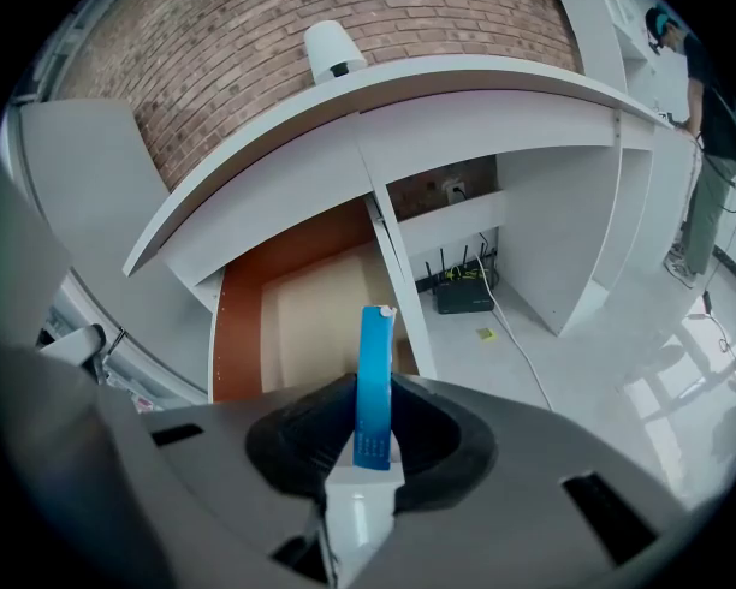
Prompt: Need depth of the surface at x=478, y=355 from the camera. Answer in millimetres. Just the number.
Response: 592

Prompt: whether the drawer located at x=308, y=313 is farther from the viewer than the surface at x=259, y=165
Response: Yes.

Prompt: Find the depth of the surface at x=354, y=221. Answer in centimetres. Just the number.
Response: 28.8

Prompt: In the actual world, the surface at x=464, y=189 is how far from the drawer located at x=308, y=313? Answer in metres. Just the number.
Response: 0.776

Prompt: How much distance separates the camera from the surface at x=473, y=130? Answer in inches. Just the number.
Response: 5.0

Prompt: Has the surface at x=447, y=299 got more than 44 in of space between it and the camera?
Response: No.

